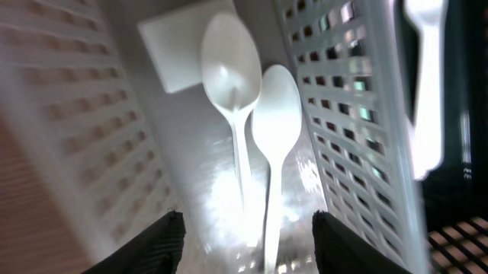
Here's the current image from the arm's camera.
If this photo were cut into a left photo and a right photo, which one, right or left, would the handle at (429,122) mostly be missing from? Answer: left
Moving the handle the least distance sideways to touch a side border, which border, left or right, would it touch? Answer: right
